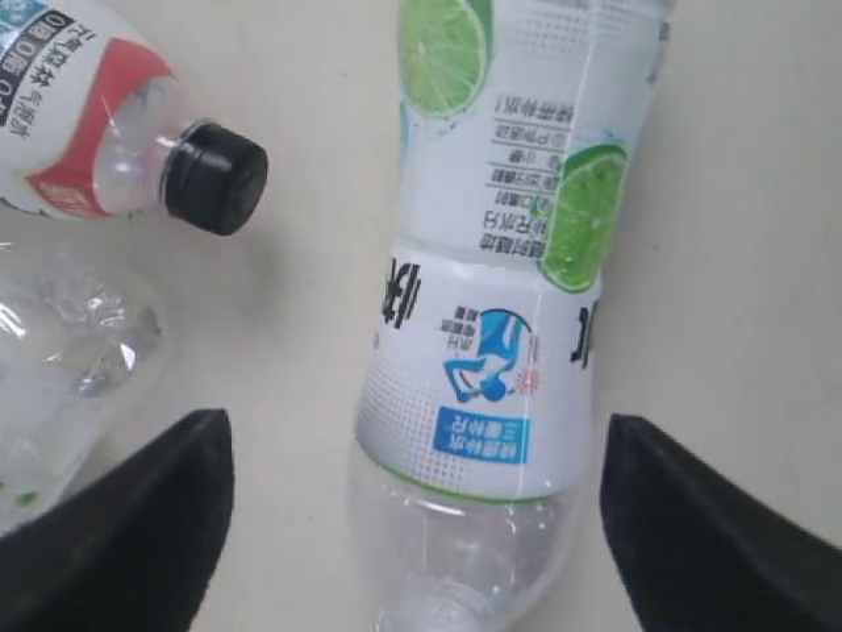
Q1. up or down in the cam view to aim at the bottle at <507, 262>
Tell me briefly.
A1. In the picture, up.

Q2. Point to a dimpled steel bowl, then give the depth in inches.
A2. This photo doesn't show any dimpled steel bowl.

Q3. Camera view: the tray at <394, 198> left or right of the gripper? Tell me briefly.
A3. I can't find the tray in this picture.

